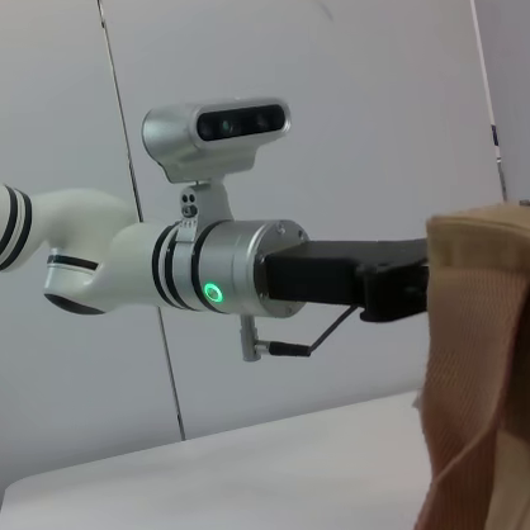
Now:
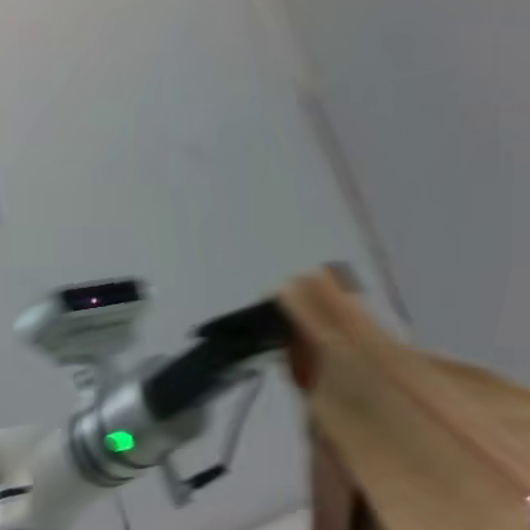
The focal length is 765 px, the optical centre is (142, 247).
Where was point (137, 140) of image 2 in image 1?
out of view
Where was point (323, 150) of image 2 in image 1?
[453, 20]
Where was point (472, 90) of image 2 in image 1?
out of view
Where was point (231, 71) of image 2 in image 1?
out of view
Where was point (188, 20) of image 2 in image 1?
out of view
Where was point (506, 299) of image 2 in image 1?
out of view
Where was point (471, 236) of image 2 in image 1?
out of view
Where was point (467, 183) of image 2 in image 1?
out of view
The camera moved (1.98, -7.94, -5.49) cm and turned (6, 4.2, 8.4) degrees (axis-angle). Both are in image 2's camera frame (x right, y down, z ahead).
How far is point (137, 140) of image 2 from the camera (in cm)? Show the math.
Match in image 1: out of view, so can't triangulate
Depth by eye ≈ 89.9 cm
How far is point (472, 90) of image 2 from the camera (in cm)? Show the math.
Match in image 1: out of view, so can't triangulate
Depth by eye ≈ 74.1 cm
